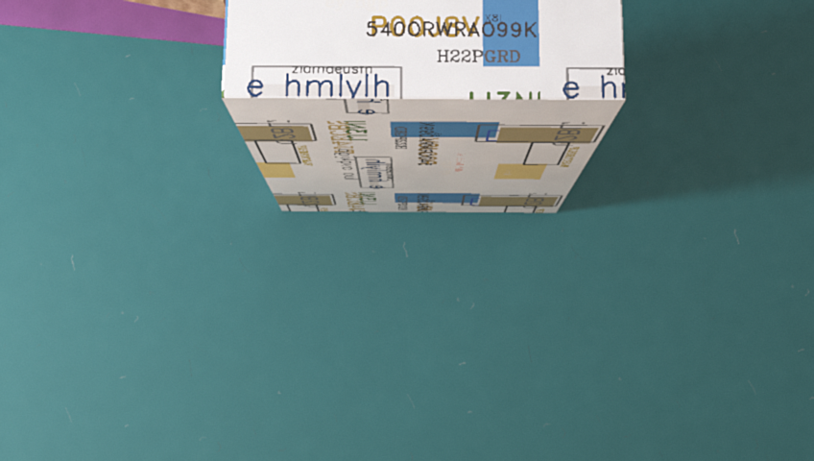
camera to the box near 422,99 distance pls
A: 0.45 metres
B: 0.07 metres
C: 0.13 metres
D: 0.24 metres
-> A: 0.45 metres
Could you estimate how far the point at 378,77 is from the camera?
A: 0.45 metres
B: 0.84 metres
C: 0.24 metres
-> A: 0.45 metres
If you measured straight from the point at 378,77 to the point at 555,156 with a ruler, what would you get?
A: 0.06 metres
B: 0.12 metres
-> B: 0.12 metres
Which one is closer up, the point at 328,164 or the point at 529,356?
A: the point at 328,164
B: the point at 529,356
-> A: the point at 328,164
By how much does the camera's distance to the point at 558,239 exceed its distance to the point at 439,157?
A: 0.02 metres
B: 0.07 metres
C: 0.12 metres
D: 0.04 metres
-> C: 0.12 metres
